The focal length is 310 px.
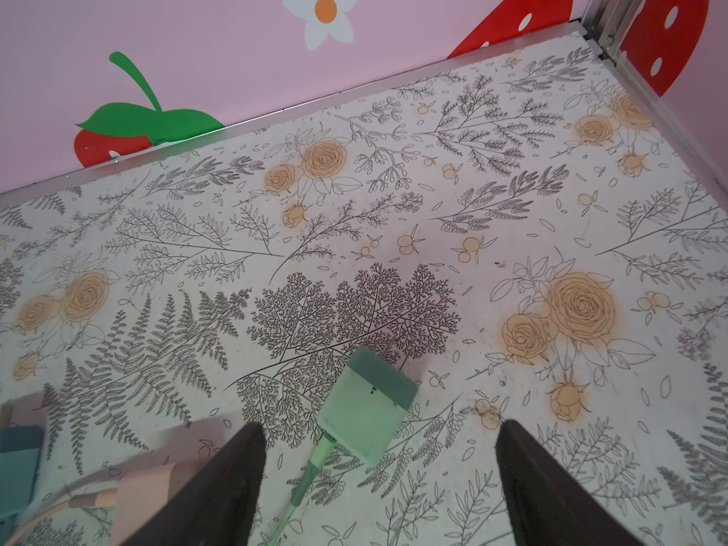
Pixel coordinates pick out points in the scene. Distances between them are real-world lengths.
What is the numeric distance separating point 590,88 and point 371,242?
0.759ft

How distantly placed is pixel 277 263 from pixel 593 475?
23.5 centimetres

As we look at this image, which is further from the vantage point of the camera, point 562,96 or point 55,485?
point 562,96

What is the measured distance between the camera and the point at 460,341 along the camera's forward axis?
19.7 cm

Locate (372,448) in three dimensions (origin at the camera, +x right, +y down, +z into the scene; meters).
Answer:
(0.005, 0.085, 0.161)

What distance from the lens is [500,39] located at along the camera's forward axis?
294 millimetres

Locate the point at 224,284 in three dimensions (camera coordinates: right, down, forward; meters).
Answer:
(-0.106, 0.008, 0.241)

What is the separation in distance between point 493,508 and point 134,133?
0.419 meters

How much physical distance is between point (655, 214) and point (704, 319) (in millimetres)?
71

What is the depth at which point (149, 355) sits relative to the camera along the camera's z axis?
230mm

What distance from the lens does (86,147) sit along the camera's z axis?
1.051 ft

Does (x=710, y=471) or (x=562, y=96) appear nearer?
(x=710, y=471)

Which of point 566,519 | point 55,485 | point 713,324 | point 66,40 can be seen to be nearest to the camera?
point 566,519

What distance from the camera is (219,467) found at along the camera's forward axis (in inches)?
3.09

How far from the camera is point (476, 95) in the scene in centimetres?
27.0

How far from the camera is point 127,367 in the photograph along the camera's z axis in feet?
0.751

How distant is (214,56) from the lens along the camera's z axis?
0.273 metres

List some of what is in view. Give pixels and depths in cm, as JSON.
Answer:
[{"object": "lone mint plug", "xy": [366, 410], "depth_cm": 16.7}]
